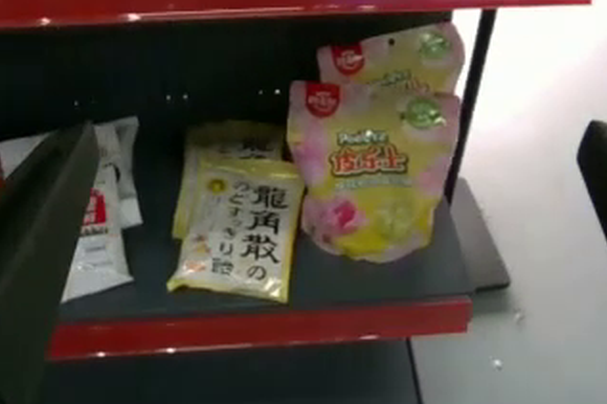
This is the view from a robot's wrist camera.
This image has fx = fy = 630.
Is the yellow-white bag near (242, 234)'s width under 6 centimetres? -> No.
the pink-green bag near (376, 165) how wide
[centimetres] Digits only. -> 15.6
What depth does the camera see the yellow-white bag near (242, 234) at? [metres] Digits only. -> 0.732
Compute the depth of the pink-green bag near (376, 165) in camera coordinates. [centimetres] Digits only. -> 66.3
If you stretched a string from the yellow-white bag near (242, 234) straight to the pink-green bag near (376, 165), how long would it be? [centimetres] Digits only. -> 18.0
